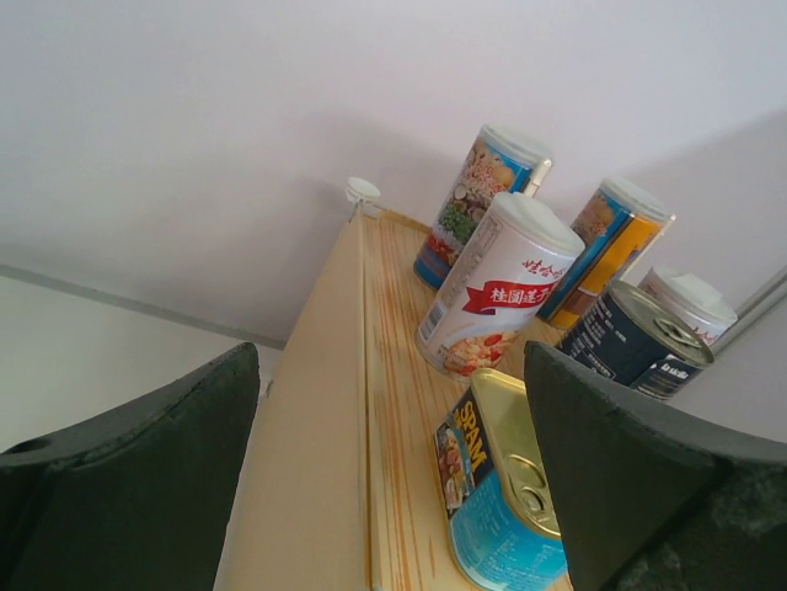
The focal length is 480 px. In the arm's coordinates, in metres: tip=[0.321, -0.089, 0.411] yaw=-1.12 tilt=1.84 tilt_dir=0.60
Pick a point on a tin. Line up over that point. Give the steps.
Tin: at (504, 532)
Where the gripper would land: (287, 510)
Error right in the picture ≈ 0.082 m
Error up in the picture ≈ -0.004 m
Picture right, in the arm's axes = (cos(yaw), sin(yaw)) = (cos(-1.12), sin(-1.12)) = (0.436, -0.900)
Picture up, in the arm's axes = (-sin(yaw), cos(yaw)) = (0.900, 0.436)
Move = error right * picture right + error up * picture up = 0.082 * (0.436, -0.900) + (-0.004) * (0.900, 0.436) = (0.032, -0.076) m
New position = tip + move = (0.321, -0.089) + (0.032, -0.076) = (0.353, -0.165) m
Distance to move = sqrt(0.032^2 + (-0.076)^2) = 0.082 m
Already lined up (within 0.02 m)? 0.082 >= 0.02, so no
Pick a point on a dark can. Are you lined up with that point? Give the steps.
Dark can: at (630, 339)
Where the gripper would land: (287, 510)
Error right in the picture ≈ 0.153 m
Error up in the picture ≈ 0.100 m
Picture right, in the arm's axes = (cos(yaw), sin(yaw)) = (cos(-1.12), sin(-1.12)) = (0.436, -0.900)
Picture up, in the arm's axes = (-sin(yaw), cos(yaw)) = (0.900, 0.436)
Move = error right * picture right + error up * picture up = 0.153 * (0.436, -0.900) + 0.100 * (0.900, 0.436) = (0.157, -0.094) m
New position = tip + move = (0.321, -0.089) + (0.157, -0.094) = (0.478, -0.183) m
Distance to move = sqrt(0.157^2 + (-0.094)^2) = 0.183 m
Lined up (within 0.02 m)? 0.183 >= 0.02, so no
